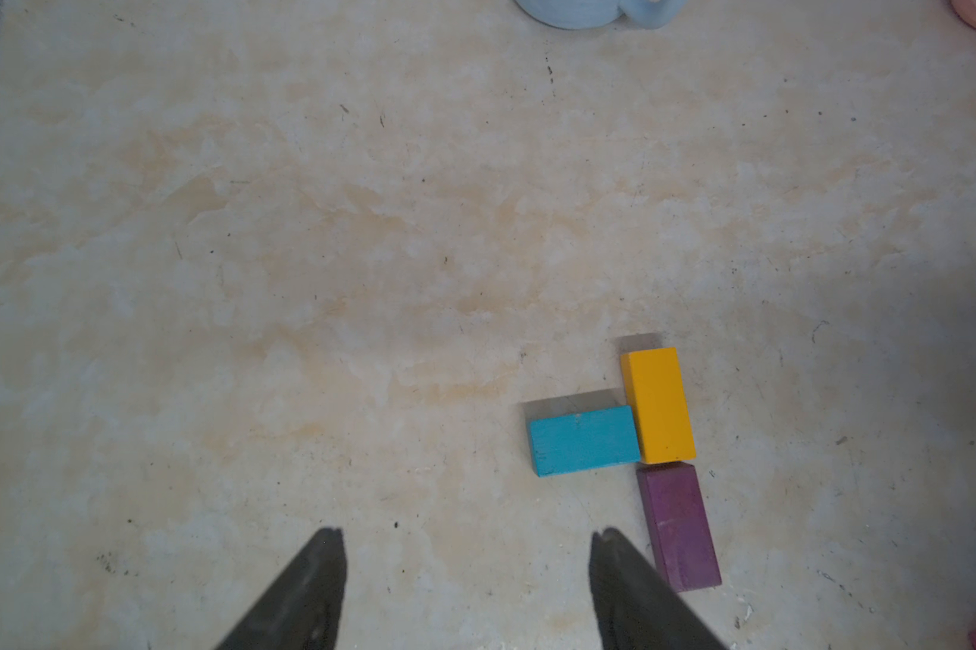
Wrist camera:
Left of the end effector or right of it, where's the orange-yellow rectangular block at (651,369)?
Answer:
Right.
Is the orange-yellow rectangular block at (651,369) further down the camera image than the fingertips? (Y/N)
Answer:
N.
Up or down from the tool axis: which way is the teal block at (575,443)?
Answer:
Down.
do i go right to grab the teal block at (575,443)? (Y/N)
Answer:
Y.
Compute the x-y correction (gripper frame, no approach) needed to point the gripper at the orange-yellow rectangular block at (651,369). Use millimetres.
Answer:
Right by 115 mm, down by 46 mm.
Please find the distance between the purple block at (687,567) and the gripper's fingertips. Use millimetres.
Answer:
188 mm.
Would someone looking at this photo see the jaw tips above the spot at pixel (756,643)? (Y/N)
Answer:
Y.
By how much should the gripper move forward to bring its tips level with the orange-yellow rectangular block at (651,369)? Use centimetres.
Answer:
13.1 cm.
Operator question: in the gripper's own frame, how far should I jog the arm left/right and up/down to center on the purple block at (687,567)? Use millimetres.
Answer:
Right by 124 mm, down by 123 mm.
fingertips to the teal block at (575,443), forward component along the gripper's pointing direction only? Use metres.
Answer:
0.107 m.
